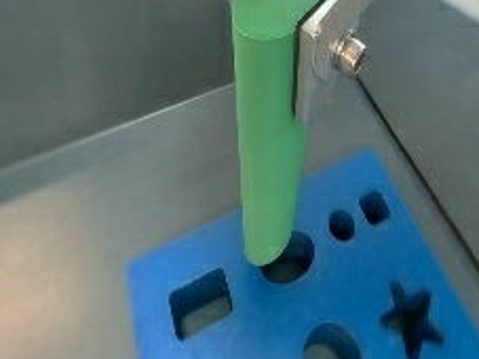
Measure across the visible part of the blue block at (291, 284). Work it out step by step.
Actual span: about 24.6 cm
Endpoints: (129, 284), (448, 284)
Span in pixels = 448 - 129 = 319 px
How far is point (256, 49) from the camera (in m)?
0.113
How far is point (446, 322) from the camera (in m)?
0.242
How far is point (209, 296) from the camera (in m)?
0.280
